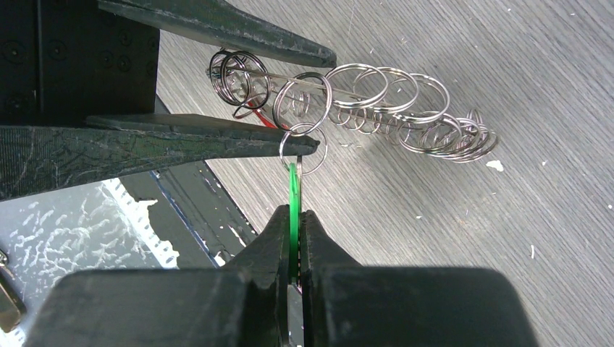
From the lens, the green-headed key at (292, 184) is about one hundred twelve millimetres away.
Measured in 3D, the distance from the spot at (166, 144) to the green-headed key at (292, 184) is forty-three millimetres.
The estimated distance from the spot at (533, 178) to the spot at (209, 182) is two hundred fifty-nine millimetres.
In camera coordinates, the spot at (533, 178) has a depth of two hundred four millimetres.
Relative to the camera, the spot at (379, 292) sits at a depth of thirty-two millimetres.
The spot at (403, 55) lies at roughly two hundred seventeen millimetres from the camera.
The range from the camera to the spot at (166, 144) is ninety-five millimetres.
